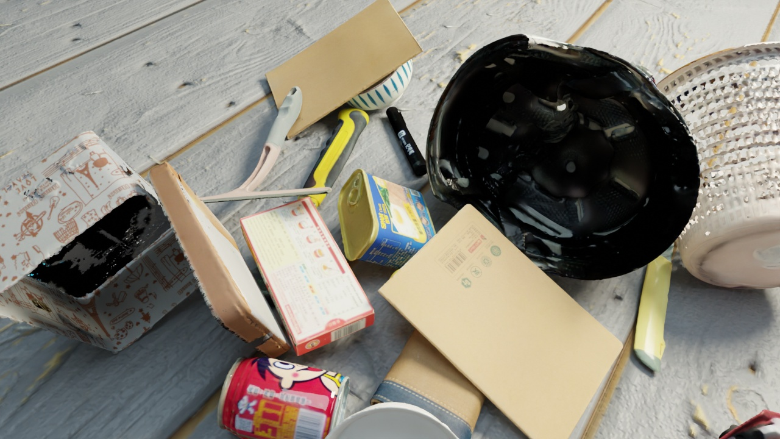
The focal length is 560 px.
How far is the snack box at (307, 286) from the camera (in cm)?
54.0
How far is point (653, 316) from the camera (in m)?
0.590
